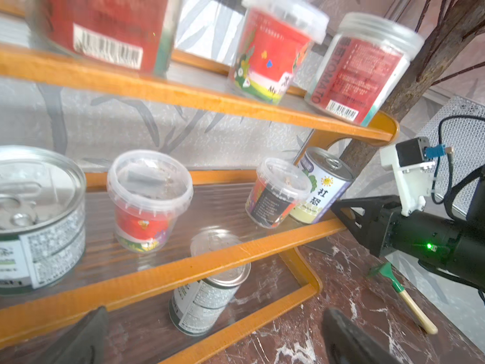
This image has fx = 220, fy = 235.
<question>What's the planar correction from the current tool axis to the silver tin at (2, 200)? [centimeters] A rough figure will do. Answer in JSON. Count right and up as positive.</question>
<answer>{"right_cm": -12, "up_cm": 3}</answer>
<question>The silver tin at (2, 200): still ahead of the fingertips after they advance 7.4 cm in the direction they face? Answer in JSON.</question>
<answer>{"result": false}</answer>
